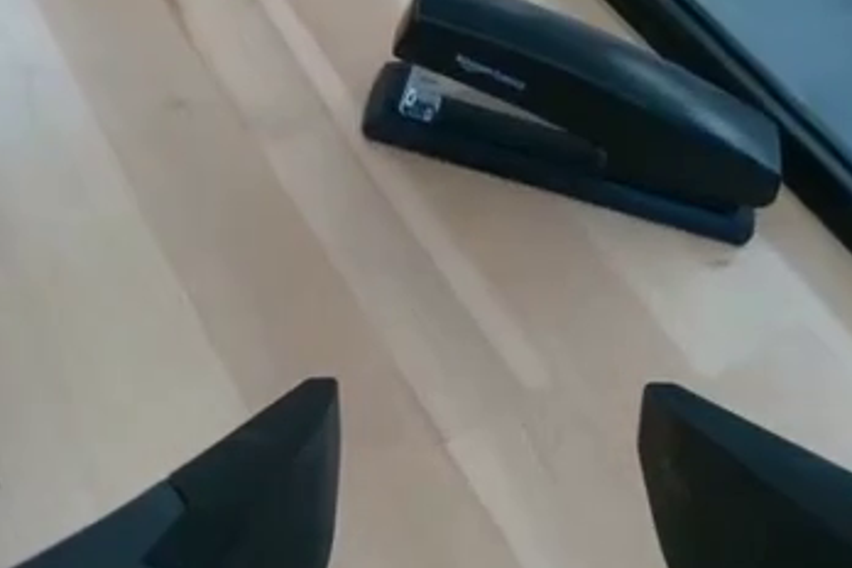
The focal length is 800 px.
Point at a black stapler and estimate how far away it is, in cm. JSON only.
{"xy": [647, 145], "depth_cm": 28.3}
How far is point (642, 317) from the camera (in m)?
0.282
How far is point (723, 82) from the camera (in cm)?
34.0
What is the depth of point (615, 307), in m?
0.282
